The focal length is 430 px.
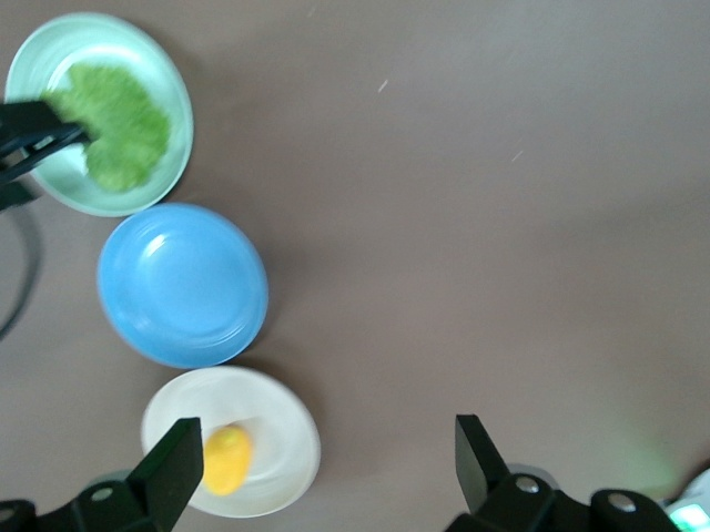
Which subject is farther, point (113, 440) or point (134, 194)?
point (113, 440)

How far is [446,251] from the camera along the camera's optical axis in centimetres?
48.3

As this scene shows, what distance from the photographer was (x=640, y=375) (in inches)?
20.02

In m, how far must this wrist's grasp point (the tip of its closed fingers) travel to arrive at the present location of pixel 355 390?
0.39

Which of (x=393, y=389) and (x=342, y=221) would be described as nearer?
(x=342, y=221)

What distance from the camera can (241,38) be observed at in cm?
43.7

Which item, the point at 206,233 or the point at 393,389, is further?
the point at 393,389

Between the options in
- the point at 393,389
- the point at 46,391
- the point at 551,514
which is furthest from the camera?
the point at 46,391

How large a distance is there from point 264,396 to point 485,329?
28.4 centimetres

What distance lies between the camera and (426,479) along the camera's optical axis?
571 mm

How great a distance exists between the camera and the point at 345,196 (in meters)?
0.47

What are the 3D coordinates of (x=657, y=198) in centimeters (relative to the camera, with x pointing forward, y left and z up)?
(45.1, -31.8, 7.3)

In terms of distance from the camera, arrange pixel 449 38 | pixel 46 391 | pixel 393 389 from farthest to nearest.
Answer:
1. pixel 46 391
2. pixel 393 389
3. pixel 449 38

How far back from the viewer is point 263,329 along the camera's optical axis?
52.4cm

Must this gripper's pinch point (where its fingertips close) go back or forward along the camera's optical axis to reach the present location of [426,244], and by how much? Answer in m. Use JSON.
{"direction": "forward", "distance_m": 0.319}

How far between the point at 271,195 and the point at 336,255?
3.91 inches

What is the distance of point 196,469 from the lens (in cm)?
14.4

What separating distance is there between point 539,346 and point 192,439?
17.99 inches

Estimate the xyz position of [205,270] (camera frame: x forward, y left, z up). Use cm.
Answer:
(49.7, 17.6, -0.4)

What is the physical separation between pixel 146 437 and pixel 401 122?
0.49m

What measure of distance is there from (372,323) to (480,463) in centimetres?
39.7

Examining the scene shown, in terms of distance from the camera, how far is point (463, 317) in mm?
503

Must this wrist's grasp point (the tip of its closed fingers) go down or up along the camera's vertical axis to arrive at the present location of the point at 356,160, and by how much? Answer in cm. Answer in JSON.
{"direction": "up", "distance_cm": 17.6}

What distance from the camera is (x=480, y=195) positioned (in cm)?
46.3

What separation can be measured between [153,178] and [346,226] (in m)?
0.22

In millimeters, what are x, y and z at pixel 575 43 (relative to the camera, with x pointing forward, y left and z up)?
(417, -213, 220)

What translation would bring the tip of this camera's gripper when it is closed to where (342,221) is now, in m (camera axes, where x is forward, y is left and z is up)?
(0.318, 0.007, 0.112)
